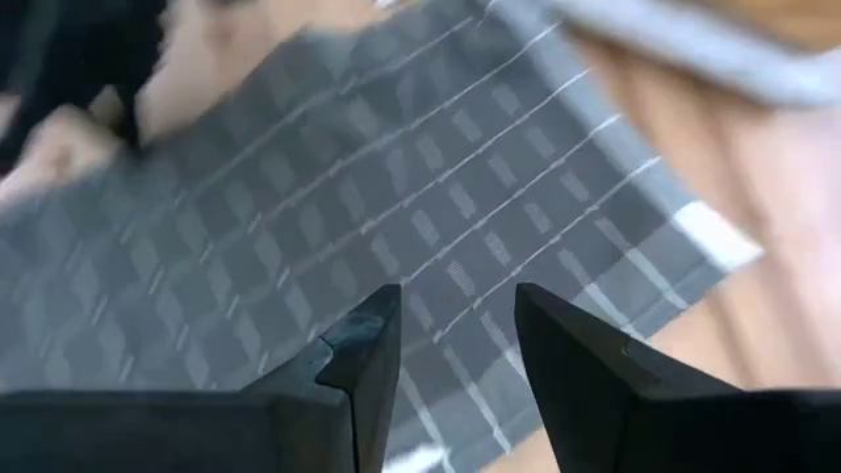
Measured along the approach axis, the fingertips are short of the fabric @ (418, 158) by 0.164 m.
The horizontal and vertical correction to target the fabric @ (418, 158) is 0.011 m to the left and 0.009 m up.
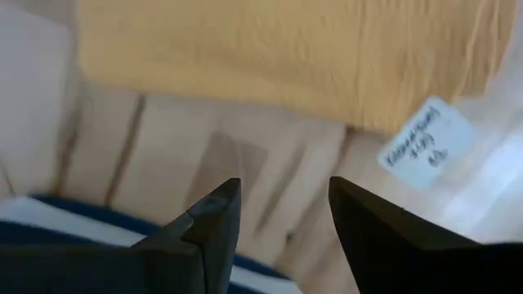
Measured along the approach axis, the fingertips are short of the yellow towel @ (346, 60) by 0.084 m.
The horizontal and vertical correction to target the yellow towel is 0.044 m to the right and 0.048 m up.
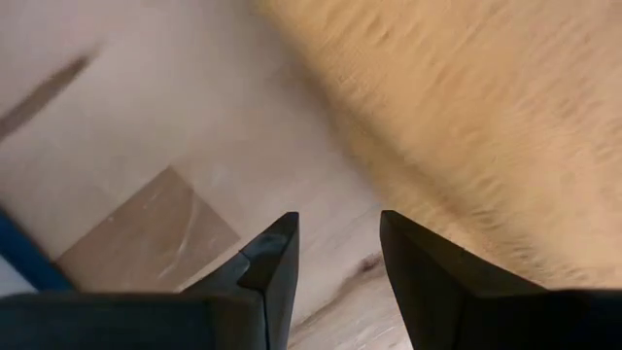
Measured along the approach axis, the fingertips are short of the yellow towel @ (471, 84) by 0.035 m.
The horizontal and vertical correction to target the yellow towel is 0.054 m to the right and 0.046 m up.
